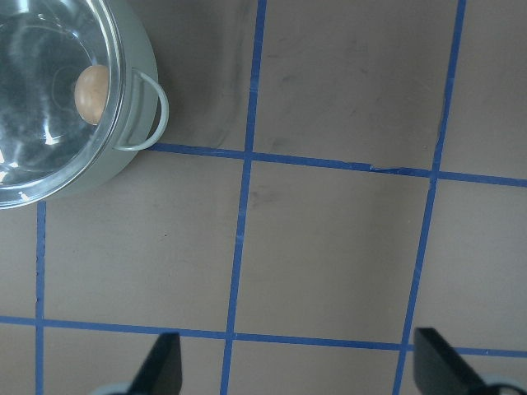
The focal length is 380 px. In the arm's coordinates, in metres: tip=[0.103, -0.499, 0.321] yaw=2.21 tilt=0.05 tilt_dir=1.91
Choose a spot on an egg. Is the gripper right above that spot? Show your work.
Egg: at (92, 82)
Going straight down, the gripper lands at: (264, 216)
Gap right in the picture ≈ -0.169 m
Gap up in the picture ≈ 0.151 m
Picture right, in the arm's axes = (cos(yaw), sin(yaw)) = (cos(2.21), sin(2.21)) = (-0.597, 0.803)
Picture up, in the arm's axes = (-sin(yaw), cos(yaw)) = (-0.803, -0.597)
Move = gap right × picture right + gap up × picture up = -0.169 × (-0.597, 0.803) + 0.151 × (-0.803, -0.597) = (-0.020, -0.226) m
New position = tip + move = (0.103, -0.499) + (-0.020, -0.226) = (0.083, -0.725) m
Length of the move = √((-0.020)² + (-0.226)²) = 0.227 m
Lined up (within 0.02 m)? 0.227 ≥ 0.02, so no
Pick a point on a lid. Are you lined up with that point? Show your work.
Lid: at (52, 39)
Going straight down, the gripper lands at: (264, 216)
Gap right in the picture ≈ -0.221 m
Gap up in the picture ≈ 0.203 m
Picture right, in the arm's axes = (cos(yaw), sin(yaw)) = (cos(2.21), sin(2.21)) = (-0.597, 0.803)
Picture up, in the arm's axes = (-sin(yaw), cos(yaw)) = (-0.803, -0.597)
Move = gap right × picture right + gap up × picture up = -0.221 × (-0.597, 0.803) + 0.203 × (-0.803, -0.597) = (-0.031, -0.299) m
New position = tip + move = (0.103, -0.499) + (-0.031, -0.299) = (0.072, -0.798) m
Length of the move = √((-0.031)² + (-0.299)²) = 0.301 m
Lined up (within 0.02 m)? 0.301 ≥ 0.02, so no
